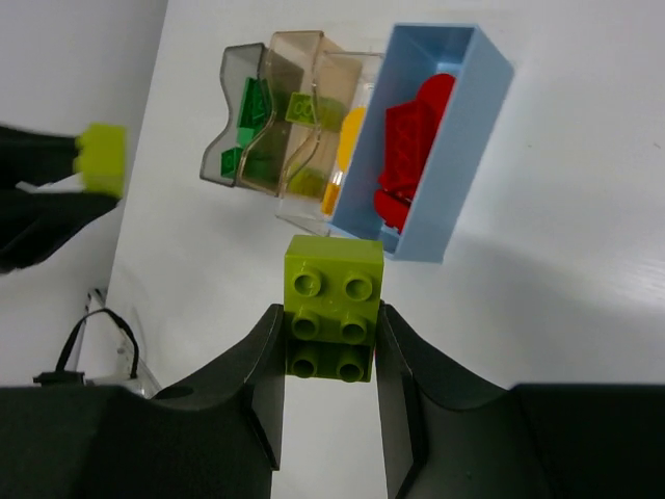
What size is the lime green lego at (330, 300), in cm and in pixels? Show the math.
True size ≈ 4.9 cm
Opposite edges: (325, 378), (335, 238)
Size in the image = √((335 − 325)² + (378 − 238)²) = 140 px
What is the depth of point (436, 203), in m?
0.309
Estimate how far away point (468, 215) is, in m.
0.337
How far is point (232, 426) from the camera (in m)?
0.065
